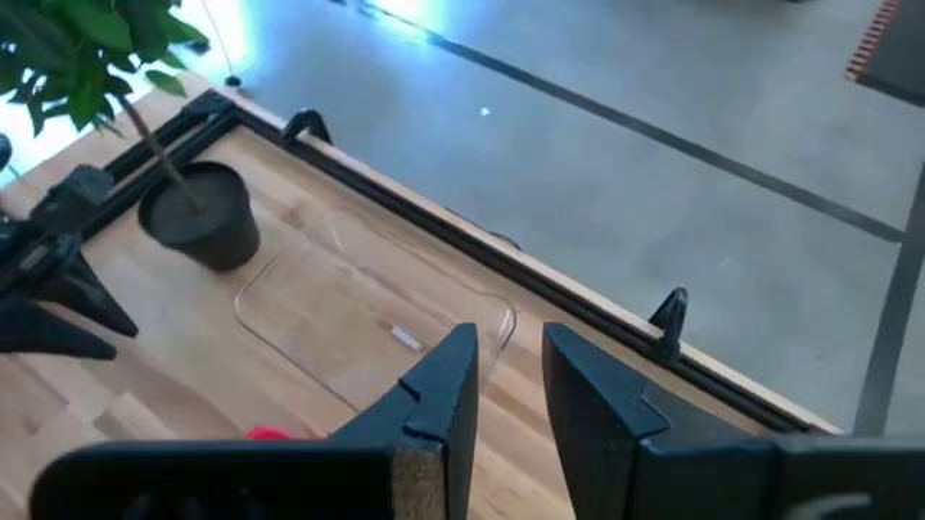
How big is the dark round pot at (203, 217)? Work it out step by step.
Real span ≈ 12.0 cm
Edges: (185, 253), (228, 166)
Span in pixels = √((228 - 185)² + (253 - 166)²) = 97 px
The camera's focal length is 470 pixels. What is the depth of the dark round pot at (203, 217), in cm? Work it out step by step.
Distance from the camera = focal length · real span / span in pixels = 470 · 12.0 / 97 = 58.1 cm
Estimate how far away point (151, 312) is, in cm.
57.6
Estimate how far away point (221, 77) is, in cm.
214.9
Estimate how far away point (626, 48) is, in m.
2.224
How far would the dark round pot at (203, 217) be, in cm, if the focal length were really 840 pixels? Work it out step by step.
Distance from the camera = focal length · real span / span in pixels = 840 · 12.0 / 97 = 103.9 cm
